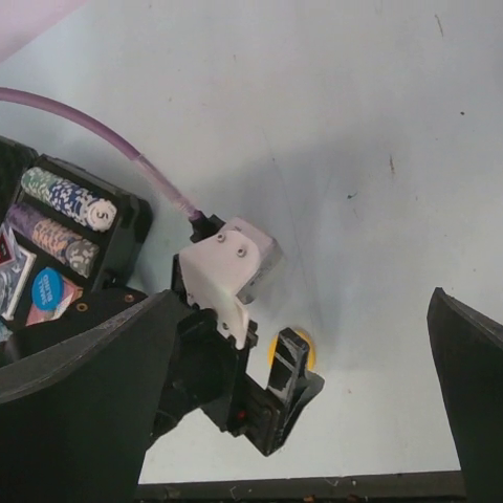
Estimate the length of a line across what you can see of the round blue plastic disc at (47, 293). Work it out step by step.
Actual size ~ 5.2 cm
Edge pixels: (47, 267), (47, 310)
Size in the image = 310 - 267 = 43 px
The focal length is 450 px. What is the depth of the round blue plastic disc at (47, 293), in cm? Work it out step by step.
Depth = focal length * actual size / size in the image = 450 * 5.2 / 43 = 54.4 cm
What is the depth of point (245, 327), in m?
0.280
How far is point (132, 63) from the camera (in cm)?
62.5
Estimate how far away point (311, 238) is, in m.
0.452
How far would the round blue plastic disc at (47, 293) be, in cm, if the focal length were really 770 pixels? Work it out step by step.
Depth = focal length * actual size / size in the image = 770 * 5.2 / 43 = 93.1 cm
